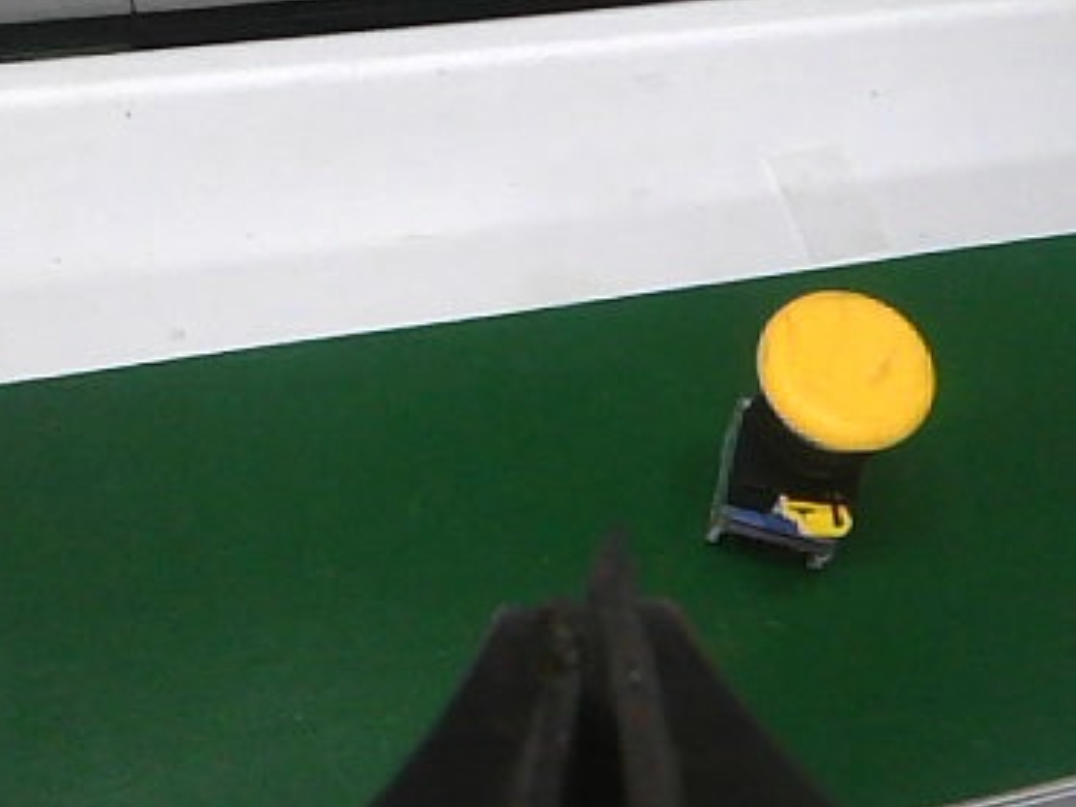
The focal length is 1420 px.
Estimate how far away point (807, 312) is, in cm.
30.8
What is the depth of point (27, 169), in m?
0.464
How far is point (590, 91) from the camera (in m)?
0.513
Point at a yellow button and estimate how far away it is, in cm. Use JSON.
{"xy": [845, 367], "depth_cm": 30.3}
